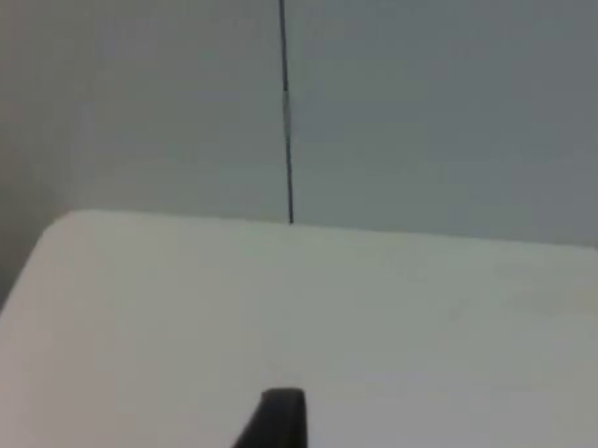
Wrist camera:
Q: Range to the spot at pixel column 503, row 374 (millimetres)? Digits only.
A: 595
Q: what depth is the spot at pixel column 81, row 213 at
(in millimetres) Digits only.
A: 726
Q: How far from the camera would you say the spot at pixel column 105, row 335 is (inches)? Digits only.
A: 24.6
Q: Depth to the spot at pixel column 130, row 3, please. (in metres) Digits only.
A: 0.565
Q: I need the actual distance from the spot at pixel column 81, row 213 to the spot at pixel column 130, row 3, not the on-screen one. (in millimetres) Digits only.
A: 230
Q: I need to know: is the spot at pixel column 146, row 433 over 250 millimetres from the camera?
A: Yes
